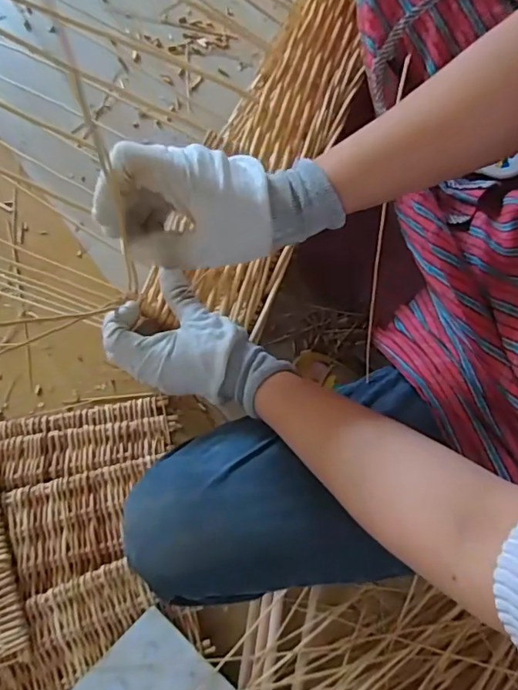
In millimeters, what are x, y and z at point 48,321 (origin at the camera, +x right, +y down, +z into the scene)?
(-341, -39, 817)

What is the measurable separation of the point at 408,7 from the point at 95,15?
0.69 metres

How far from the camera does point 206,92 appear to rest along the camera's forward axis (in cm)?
94.2

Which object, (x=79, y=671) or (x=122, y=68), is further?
(x=122, y=68)

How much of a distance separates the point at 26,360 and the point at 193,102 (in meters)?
0.54

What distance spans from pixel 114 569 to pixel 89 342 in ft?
1.12

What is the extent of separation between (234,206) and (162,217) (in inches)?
2.94

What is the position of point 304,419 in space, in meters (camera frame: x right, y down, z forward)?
(0.034, 0.057, 0.394)

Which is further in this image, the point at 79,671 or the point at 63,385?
the point at 63,385

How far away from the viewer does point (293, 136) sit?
1.735 ft

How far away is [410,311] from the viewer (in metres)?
0.54

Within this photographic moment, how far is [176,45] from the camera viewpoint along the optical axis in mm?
939

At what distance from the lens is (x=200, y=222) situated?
0.34 m

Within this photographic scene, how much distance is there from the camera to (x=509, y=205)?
0.44m

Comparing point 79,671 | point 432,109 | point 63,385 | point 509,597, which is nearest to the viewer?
point 509,597

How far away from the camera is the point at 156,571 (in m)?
0.40

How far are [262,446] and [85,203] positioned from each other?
62.3 centimetres

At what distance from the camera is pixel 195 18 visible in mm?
951

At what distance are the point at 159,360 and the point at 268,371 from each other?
93 mm

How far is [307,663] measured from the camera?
678 mm

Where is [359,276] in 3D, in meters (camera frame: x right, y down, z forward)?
(0.158, -0.110, 0.817)

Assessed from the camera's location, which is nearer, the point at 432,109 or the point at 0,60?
the point at 432,109

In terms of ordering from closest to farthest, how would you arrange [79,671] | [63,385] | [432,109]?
[432,109] → [79,671] → [63,385]
